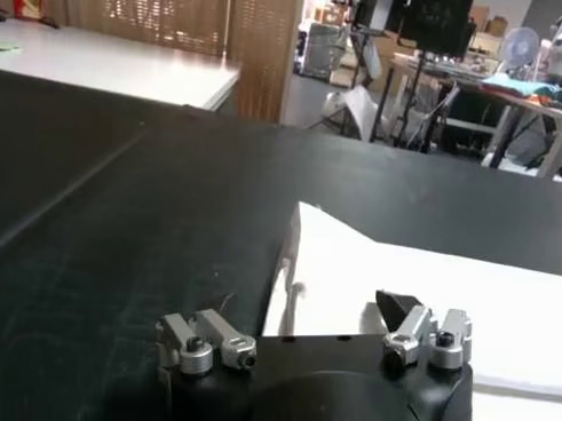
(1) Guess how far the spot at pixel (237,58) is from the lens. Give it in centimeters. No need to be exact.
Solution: It's roughly 112 cm from the lens.
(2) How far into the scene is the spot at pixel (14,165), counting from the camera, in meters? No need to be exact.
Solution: It's about 0.33 m away.
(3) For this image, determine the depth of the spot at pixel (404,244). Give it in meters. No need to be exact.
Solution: That's 0.32 m.
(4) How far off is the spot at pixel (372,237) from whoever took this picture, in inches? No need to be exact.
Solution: Estimated at 13 in.
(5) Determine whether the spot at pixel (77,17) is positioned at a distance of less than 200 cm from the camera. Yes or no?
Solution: yes
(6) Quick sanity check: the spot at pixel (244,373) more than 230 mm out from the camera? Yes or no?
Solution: no
